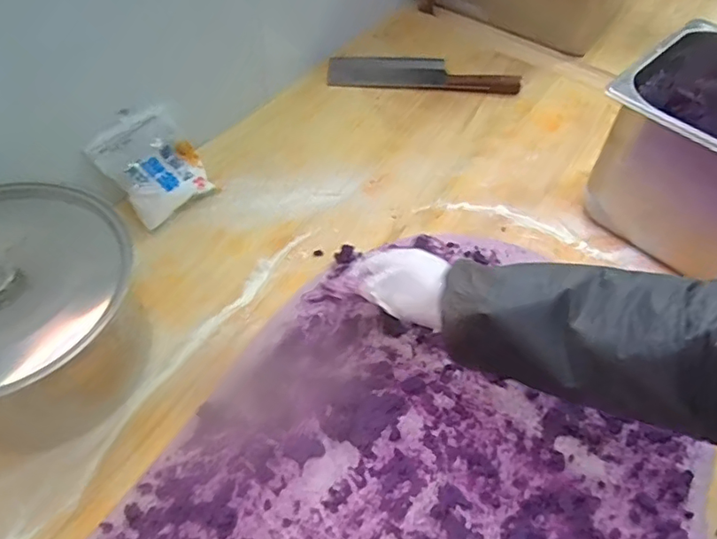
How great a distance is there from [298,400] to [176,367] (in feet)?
0.438

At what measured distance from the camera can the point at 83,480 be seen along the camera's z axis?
48.6cm

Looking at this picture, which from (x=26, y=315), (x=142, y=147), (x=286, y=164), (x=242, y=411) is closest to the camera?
(x=26, y=315)

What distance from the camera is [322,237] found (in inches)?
26.75

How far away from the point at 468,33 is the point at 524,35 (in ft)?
0.400

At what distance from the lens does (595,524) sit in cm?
47.9

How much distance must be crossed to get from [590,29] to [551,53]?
9.1 centimetres

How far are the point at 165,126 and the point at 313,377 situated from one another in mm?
377

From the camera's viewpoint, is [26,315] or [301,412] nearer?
[26,315]

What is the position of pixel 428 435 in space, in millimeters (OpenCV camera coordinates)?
(68, 161, 524)

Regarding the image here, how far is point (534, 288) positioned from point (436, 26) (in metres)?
0.816

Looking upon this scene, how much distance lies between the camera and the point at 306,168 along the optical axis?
30.03 inches

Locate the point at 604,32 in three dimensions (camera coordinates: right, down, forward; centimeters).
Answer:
(46.4, -44.7, 102.0)

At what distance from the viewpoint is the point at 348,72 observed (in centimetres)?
93.9

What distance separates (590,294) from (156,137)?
0.544m

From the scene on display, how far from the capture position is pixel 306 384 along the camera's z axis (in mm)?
551

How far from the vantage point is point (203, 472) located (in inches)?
19.42

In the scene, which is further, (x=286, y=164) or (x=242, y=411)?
(x=286, y=164)

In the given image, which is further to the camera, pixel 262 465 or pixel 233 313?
pixel 233 313

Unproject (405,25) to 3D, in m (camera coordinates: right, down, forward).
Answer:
(0.093, -0.479, 1.061)

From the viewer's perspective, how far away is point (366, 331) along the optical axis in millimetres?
592

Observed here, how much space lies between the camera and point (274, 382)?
0.549 meters

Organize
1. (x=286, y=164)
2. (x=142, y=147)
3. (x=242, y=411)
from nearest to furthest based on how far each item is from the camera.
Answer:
1. (x=242, y=411)
2. (x=142, y=147)
3. (x=286, y=164)
